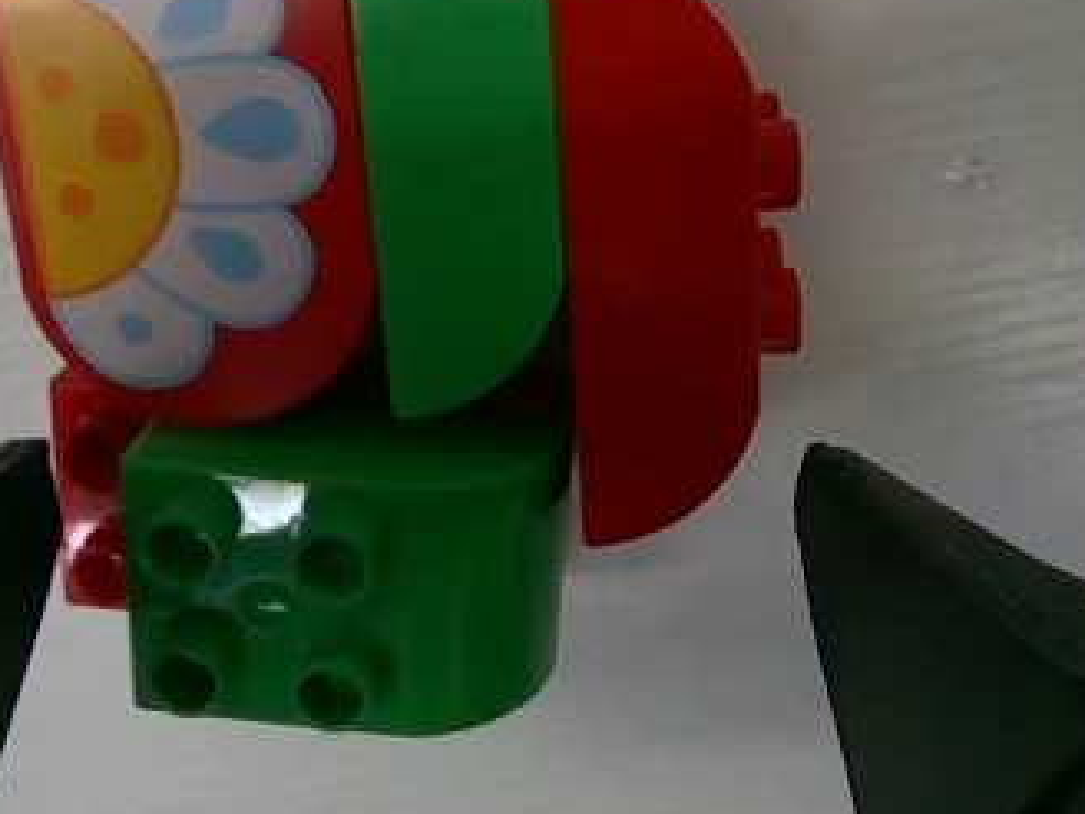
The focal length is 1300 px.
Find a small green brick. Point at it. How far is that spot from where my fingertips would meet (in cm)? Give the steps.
Where the fingertips would meet: at (421, 478), depth ≈ 14.9 cm
Small green brick: at (335, 567), depth ≈ 13.5 cm
Ahead = object depth − fingertip depth = 13.5 − 14.9 = -1.4 cm
Right of the fingertips ≈ -0.8 cm
Down from the fingertips ≈ 0.7 cm
Straight-line distance = √(ahead² + right² + down²) = √((-1.4)² + (-0.8)² + 0.7²) = 1.8 cm
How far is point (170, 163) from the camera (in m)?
0.129
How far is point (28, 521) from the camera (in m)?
0.142
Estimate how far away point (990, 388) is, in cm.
16.1
